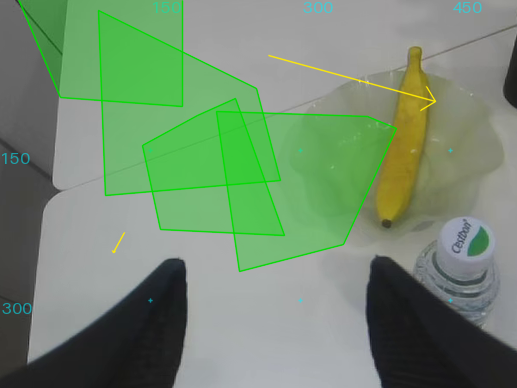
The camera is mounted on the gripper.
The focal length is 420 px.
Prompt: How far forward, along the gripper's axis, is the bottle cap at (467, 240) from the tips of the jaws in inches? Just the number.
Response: 5.0

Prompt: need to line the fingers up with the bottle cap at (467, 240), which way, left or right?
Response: right

